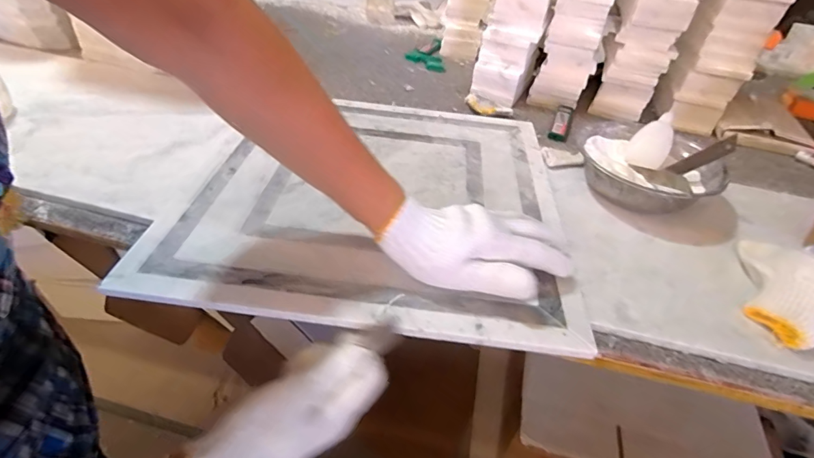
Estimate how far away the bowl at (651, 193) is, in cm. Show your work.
Edge pixels: (581, 150), (728, 182)
True size ≈ 18.1 cm
Size in the image = sqrt((728 - 581)^2 + (182 - 150)^2) = 150 px
Focal length ≈ 430 px
Distance = focal length * true size / size in the image = 430 * 18.1 / 150 = 51.9 cm
